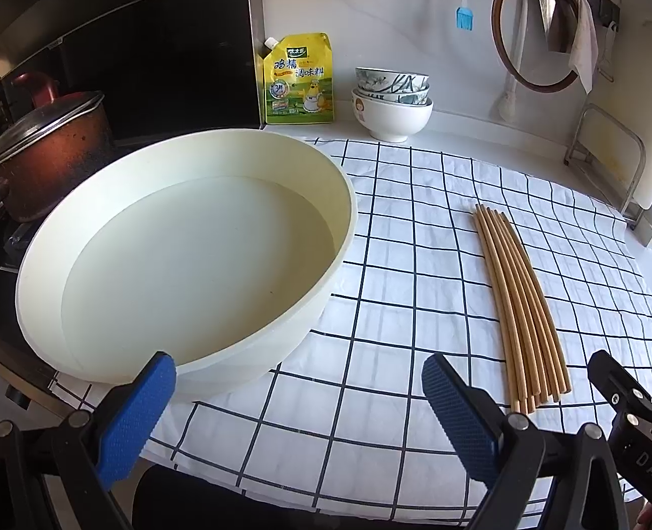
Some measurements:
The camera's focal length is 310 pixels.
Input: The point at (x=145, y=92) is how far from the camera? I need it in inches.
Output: 17.3 in
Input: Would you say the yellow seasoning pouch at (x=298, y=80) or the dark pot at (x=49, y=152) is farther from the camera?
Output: the yellow seasoning pouch
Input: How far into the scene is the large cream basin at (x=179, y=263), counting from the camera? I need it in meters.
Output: 0.242 m
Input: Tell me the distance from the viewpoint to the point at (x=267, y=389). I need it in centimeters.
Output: 19.5 cm
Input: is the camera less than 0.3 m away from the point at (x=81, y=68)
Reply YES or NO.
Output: NO
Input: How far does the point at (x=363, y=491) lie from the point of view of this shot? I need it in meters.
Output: 0.146 m
